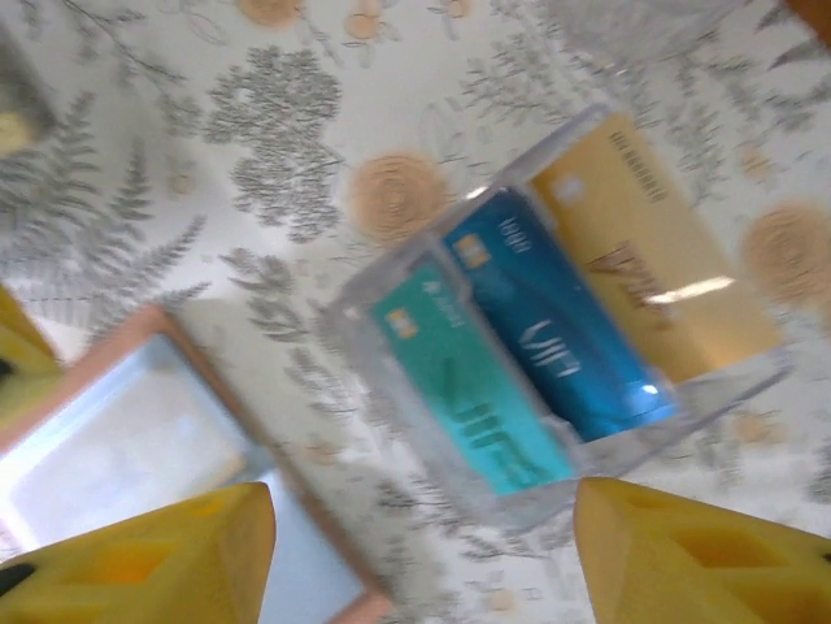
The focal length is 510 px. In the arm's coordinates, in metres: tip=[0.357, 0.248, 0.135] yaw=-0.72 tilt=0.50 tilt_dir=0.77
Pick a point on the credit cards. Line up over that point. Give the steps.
Credit cards: at (558, 332)
Going straight down, the gripper lands at: (410, 414)
Error right in the image ≈ 0.049 m
Error up in the image ≈ 0.032 m
Image right, in the arm's axes = (cos(yaw), sin(yaw)) = (cos(-0.72), sin(-0.72)) = (0.752, -0.659)
Image up, in the arm's axes = (-sin(yaw), cos(yaw)) = (0.659, 0.752)
Move = error right × image right + error up × image up = 0.049 × (0.752, -0.659) + 0.032 × (0.659, 0.752) = (0.058, -0.008) m
Goal = tip + move = (0.357, 0.248) + (0.058, -0.008) = (0.415, 0.240) m
Distance to move = √(0.058² + (-0.008)²) = 0.059 m
Lined up already (within 0.02 m)? 0.059 ≥ 0.02, so no
